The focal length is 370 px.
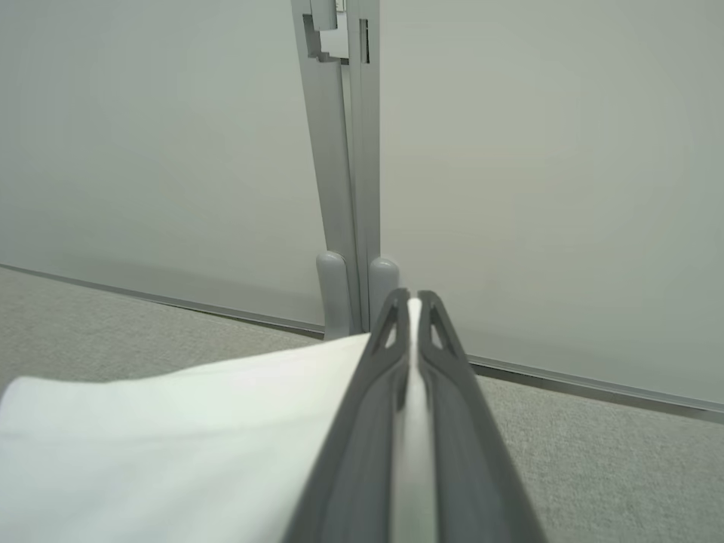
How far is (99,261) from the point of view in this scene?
0.650m

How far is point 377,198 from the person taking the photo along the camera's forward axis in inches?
17.16

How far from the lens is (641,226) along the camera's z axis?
358 millimetres

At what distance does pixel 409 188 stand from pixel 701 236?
0.310 meters

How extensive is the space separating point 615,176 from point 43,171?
74.3 cm

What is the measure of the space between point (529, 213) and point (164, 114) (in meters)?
0.432

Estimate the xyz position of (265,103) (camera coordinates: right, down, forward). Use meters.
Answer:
(-0.103, -0.179, 0.405)

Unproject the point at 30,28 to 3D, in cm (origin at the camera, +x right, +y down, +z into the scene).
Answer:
(-37.3, -27.4, 42.8)

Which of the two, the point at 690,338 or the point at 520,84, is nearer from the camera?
the point at 520,84

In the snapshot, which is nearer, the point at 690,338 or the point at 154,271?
the point at 690,338

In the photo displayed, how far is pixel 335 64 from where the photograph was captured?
0.359 metres

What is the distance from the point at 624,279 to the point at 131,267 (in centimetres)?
71.4

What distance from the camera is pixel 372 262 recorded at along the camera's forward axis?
495 millimetres

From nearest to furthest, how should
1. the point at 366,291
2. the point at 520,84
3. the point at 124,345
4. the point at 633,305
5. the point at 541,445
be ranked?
the point at 541,445, the point at 124,345, the point at 520,84, the point at 633,305, the point at 366,291

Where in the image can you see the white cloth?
(167, 446)

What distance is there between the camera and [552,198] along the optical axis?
370mm

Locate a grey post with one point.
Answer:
(341, 189)

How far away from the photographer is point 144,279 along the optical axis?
64.3 centimetres

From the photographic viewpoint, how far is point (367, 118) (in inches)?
15.03
